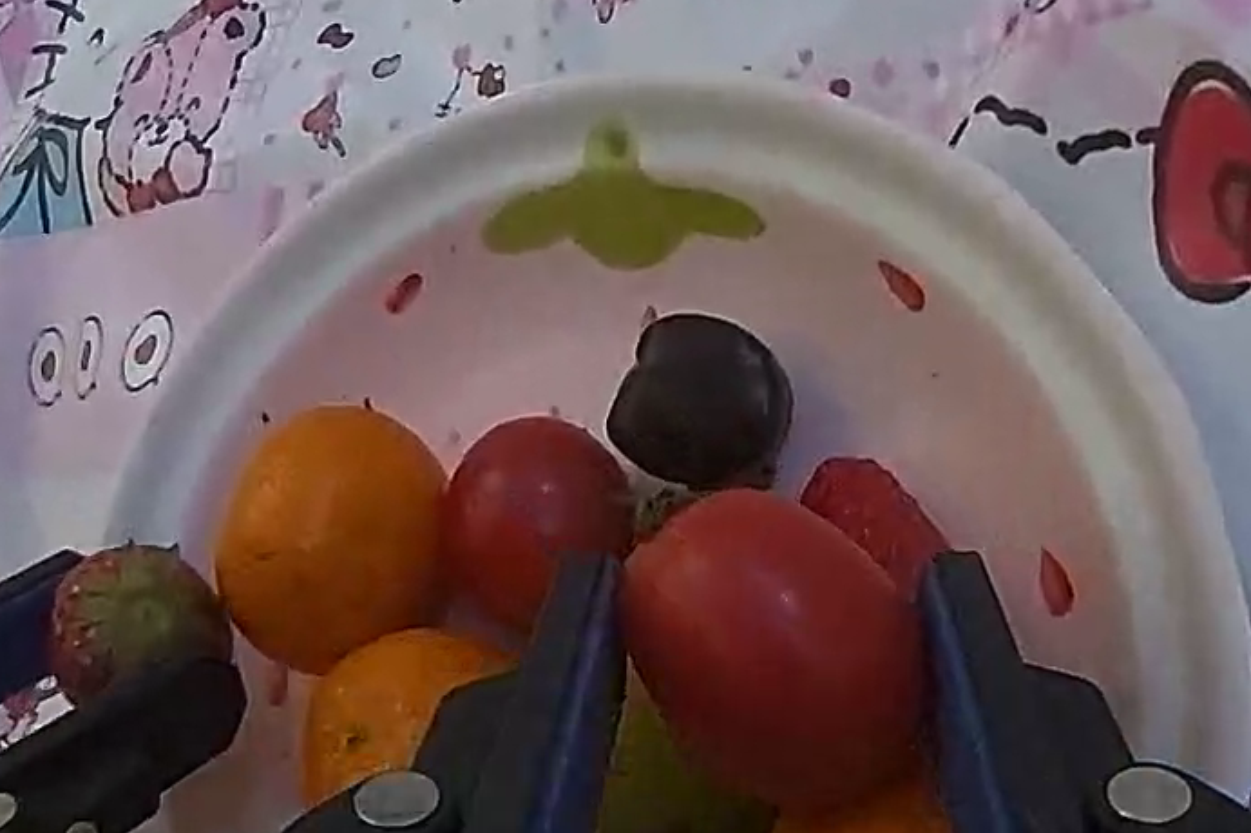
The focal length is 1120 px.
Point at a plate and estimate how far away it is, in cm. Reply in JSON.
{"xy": [493, 267], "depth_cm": 19.6}
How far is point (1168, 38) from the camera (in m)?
0.147
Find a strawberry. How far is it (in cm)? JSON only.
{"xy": [131, 609], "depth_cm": 14.7}
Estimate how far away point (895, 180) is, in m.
0.161
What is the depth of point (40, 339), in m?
0.233
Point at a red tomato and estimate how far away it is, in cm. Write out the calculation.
Position in the image: (773, 651)
Endpoints: (666, 723), (889, 581)
Span in the image = √((889 − 666)² + (723 − 581)²) = 264 px
True span ≈ 2.8 cm
Distance = focal length × true span / span in the image = 1120 × 2.8 / 264 = 11.9 cm
